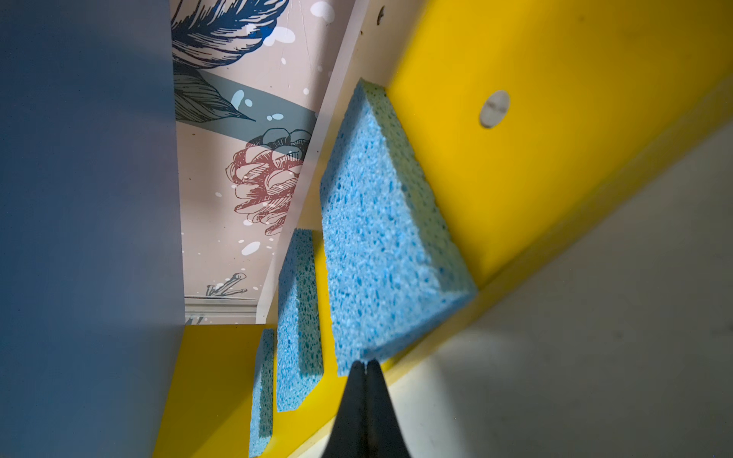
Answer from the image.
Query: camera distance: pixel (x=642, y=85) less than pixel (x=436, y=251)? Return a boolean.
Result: true
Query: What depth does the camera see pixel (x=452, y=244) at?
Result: 79 mm
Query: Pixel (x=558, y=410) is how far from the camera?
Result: 62 mm
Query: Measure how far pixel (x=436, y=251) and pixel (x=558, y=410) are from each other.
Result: 44 mm
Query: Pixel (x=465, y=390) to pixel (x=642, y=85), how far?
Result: 85 mm
